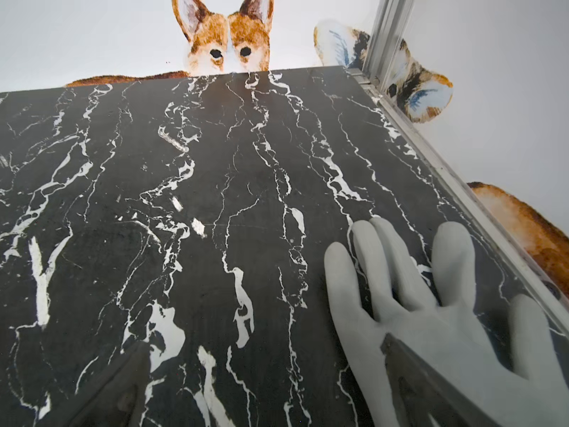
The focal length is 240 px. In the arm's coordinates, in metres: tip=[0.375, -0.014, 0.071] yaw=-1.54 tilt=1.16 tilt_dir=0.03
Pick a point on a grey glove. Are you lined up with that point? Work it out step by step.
Grey glove: pixel (435, 315)
Going straight down, the gripper lands at: (270, 377)
Offset right in the picture ≈ 0.099 m
Offset up in the picture ≈ 0.028 m
Picture right, in the arm's axes = (cos(yaw), sin(yaw)) = (cos(-1.54), sin(-1.54)) = (0.031, -1.000)
Picture up, in the arm's axes = (-sin(yaw), cos(yaw)) = (1.000, 0.031)
Move = offset right * picture right + offset up * picture up = 0.099 * (0.031, -1.000) + 0.028 * (1.000, 0.031) = (0.031, -0.098) m
Target = tip + move = (0.375, -0.014) + (0.031, -0.098) = (0.406, -0.112) m
Distance to move = sqrt(0.031^2 + (-0.098)^2) = 0.103 m
Lined up (within 0.02 m)? 0.103 >= 0.02, so no
